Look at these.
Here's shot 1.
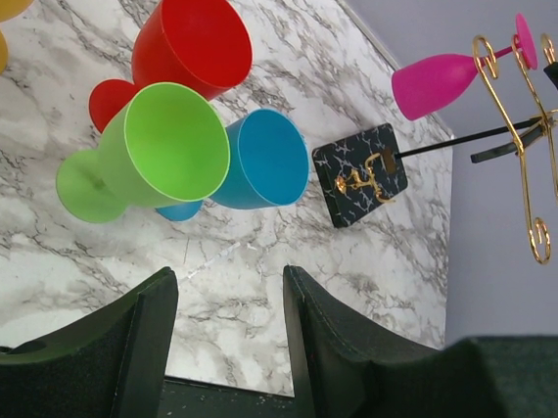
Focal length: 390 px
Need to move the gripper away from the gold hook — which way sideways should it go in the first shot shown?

Left.

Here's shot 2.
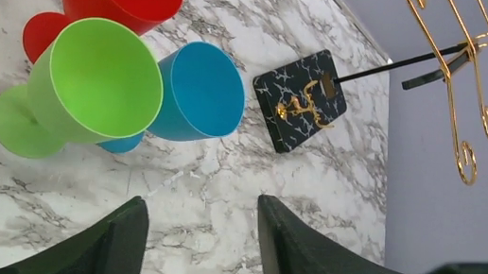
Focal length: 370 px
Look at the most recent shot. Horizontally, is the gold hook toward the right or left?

Right.

